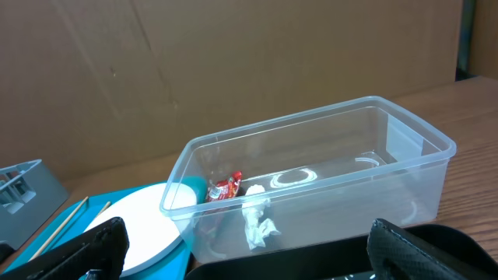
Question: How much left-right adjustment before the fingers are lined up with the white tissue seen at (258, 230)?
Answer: To line the gripper up with the white tissue seen at (258, 230), it needs to move 1.3 centimetres to the right.

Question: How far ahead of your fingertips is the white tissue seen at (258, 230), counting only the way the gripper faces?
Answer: Only counting the approach direction, the white tissue seen at (258, 230) is forward of the fingertip plane by 14.3 centimetres.

